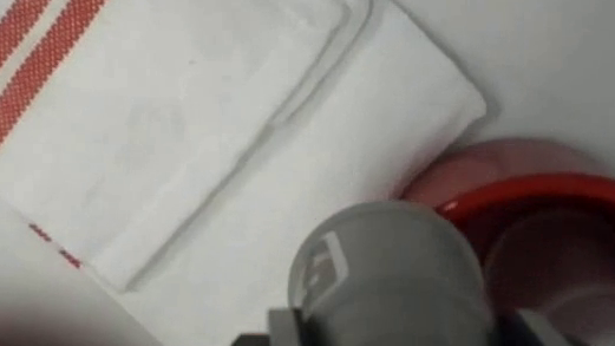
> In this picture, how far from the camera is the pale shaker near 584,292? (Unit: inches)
9.1 in.
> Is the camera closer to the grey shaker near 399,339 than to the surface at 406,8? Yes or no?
Yes.
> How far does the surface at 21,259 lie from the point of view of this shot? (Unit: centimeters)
31.6 cm.
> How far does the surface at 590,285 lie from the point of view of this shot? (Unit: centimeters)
23.4 cm.
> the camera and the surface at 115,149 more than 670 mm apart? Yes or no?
No.
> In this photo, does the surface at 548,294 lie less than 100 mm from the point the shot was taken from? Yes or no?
No.
